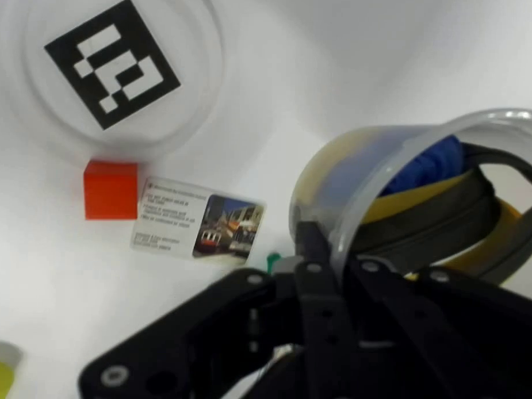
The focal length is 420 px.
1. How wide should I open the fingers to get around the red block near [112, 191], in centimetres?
About 3.0cm
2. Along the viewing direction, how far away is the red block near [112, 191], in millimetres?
About 243mm
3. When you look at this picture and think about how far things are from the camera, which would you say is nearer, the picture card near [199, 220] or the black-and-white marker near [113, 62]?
The black-and-white marker
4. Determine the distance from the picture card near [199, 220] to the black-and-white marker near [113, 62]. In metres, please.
About 0.115m
